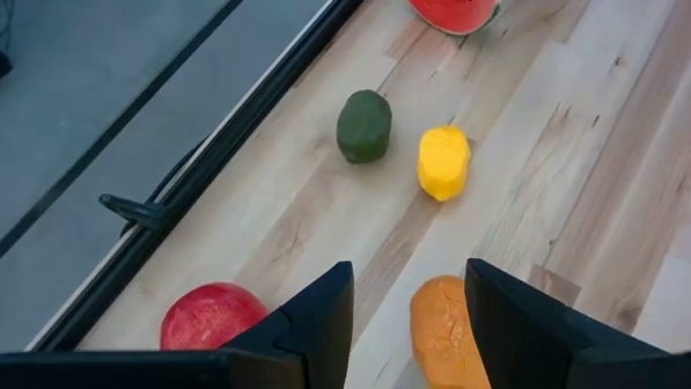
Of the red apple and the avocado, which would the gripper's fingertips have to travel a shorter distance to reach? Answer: red apple
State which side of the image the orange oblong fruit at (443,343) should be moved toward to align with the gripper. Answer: left
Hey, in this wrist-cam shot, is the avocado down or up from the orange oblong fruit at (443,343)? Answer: up
